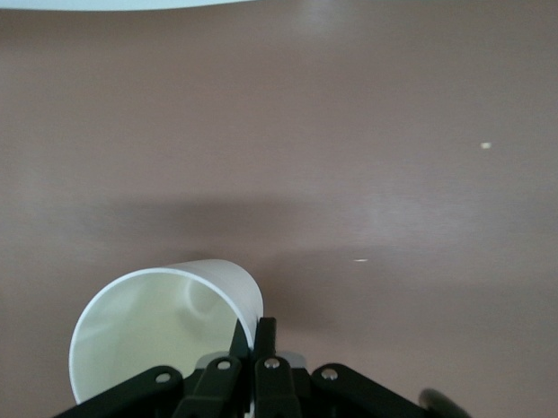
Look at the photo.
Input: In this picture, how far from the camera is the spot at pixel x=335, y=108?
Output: about 267 millimetres
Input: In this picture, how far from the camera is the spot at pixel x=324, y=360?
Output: about 262 millimetres
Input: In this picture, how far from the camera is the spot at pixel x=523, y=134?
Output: about 256 millimetres
